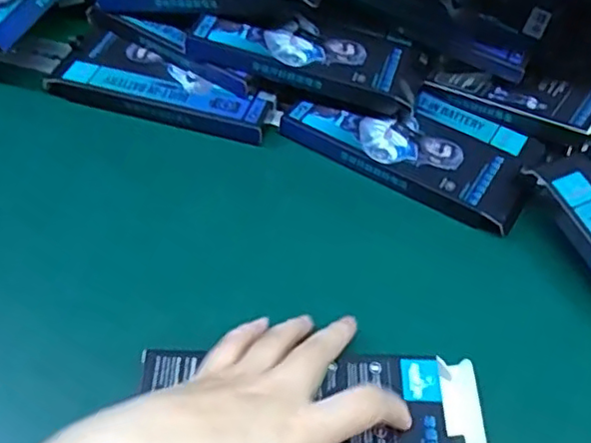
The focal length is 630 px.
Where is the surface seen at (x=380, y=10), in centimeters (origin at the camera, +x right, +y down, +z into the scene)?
(6.8, -16.8, 50.1)

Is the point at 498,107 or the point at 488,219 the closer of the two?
the point at 488,219

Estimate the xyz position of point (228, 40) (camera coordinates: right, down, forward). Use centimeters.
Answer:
(-5.1, -13.8, 47.8)

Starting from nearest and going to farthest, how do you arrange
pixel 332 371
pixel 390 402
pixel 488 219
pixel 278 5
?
pixel 390 402 → pixel 332 371 → pixel 488 219 → pixel 278 5

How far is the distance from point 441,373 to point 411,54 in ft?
0.861

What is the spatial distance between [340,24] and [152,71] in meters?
0.159

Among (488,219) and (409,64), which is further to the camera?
(409,64)

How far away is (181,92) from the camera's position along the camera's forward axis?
48.6 cm

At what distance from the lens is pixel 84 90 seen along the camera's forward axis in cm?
49.1

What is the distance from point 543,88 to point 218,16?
0.260m

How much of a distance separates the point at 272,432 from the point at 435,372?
124mm

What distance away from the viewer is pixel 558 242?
437 millimetres

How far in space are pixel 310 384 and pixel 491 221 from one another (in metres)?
0.190

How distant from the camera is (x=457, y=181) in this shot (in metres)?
0.442

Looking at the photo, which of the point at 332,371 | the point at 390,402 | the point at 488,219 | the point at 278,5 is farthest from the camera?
the point at 278,5

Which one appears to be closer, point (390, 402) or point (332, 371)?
point (390, 402)

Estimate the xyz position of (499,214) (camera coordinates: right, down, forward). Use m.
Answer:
(0.140, -0.005, 0.433)

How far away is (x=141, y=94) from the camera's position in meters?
0.488

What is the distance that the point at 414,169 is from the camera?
45.0 centimetres

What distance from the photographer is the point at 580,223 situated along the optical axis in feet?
1.324

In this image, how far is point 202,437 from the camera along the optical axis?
253mm

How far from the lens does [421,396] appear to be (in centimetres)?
34.5

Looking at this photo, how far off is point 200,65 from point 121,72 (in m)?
0.064
